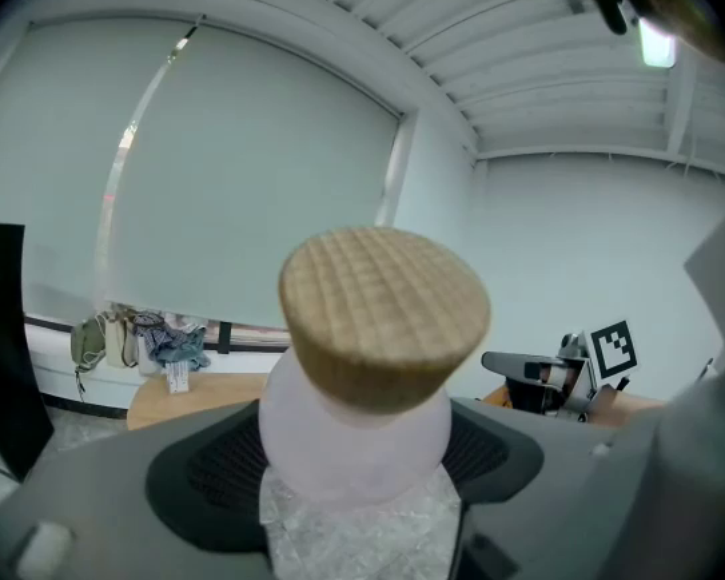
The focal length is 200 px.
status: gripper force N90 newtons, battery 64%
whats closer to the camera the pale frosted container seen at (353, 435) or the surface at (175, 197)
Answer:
pale frosted container seen at (353, 435)
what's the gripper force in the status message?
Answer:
N90 newtons
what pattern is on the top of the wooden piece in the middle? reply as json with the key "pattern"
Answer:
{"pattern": "wood grain stripes"}
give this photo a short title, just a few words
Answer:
wooden-topped object up close
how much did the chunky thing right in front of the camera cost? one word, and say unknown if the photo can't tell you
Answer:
unknown
